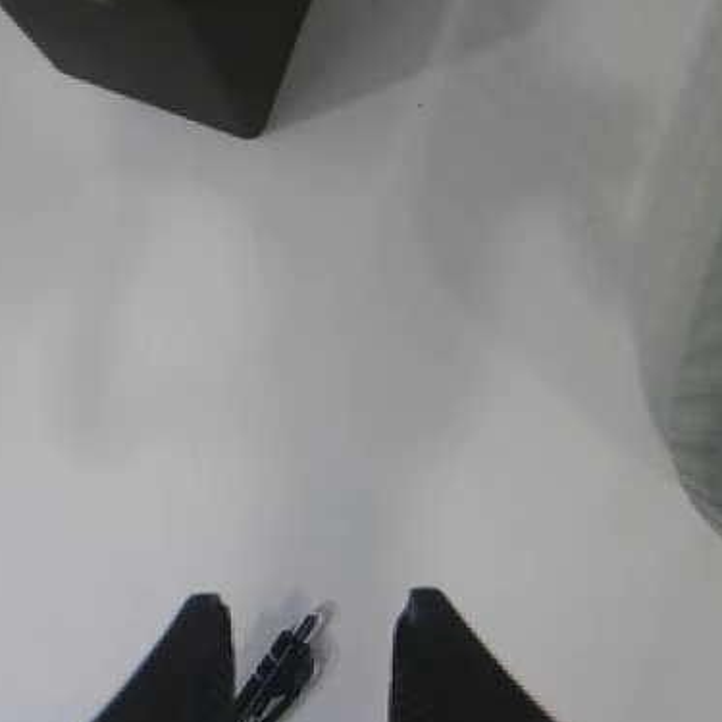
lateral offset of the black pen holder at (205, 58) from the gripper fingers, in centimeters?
2.2 left

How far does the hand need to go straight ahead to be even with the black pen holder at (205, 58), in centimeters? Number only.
15.1

